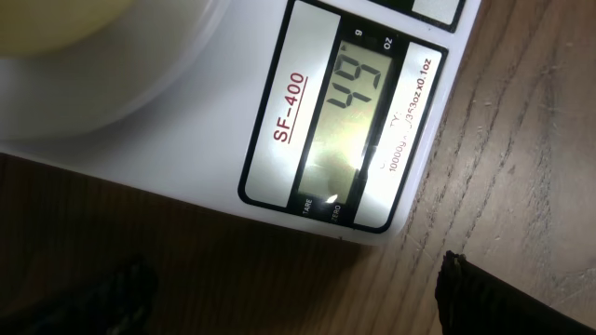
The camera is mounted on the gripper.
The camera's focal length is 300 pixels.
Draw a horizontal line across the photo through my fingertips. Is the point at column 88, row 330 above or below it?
below
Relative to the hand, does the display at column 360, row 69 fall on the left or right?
right
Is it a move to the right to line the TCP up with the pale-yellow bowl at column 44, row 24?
no
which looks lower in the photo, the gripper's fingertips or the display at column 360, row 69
the gripper's fingertips
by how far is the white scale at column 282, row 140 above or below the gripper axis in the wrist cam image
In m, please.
0.037 up
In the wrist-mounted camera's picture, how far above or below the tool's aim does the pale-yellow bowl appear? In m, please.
0.072 up
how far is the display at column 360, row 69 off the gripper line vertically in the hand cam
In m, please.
0.058 up
